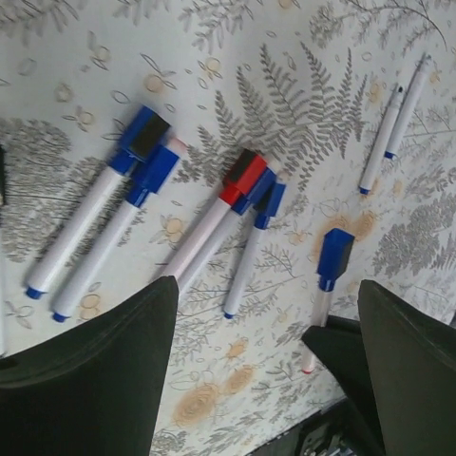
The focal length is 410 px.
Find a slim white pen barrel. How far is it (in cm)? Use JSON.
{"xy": [46, 273], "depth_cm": 19.1}
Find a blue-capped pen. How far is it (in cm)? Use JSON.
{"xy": [336, 249], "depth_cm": 19.7}
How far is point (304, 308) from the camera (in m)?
0.365
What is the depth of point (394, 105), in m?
0.321
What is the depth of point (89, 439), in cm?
7.7
